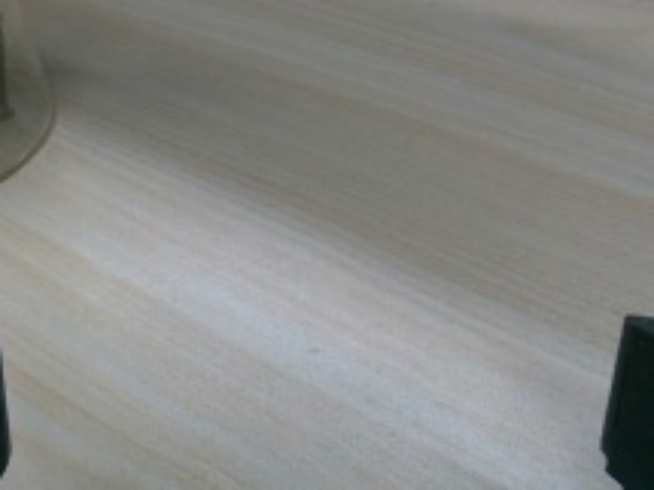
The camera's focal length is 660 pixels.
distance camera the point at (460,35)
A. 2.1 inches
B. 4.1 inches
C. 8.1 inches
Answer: C. 8.1 inches
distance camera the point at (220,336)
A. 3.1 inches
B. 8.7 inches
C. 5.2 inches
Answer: C. 5.2 inches
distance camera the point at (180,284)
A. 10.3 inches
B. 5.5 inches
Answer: B. 5.5 inches
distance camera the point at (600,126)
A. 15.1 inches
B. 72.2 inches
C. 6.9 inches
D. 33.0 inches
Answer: C. 6.9 inches
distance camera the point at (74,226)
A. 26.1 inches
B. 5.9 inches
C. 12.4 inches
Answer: B. 5.9 inches
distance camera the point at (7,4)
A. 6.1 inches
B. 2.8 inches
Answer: A. 6.1 inches
